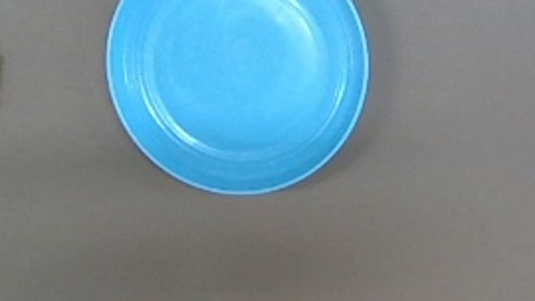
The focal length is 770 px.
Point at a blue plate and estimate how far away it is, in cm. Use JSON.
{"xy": [238, 46], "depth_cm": 59.6}
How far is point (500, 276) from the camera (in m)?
0.624
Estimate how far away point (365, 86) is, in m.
0.578
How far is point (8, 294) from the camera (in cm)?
64.3
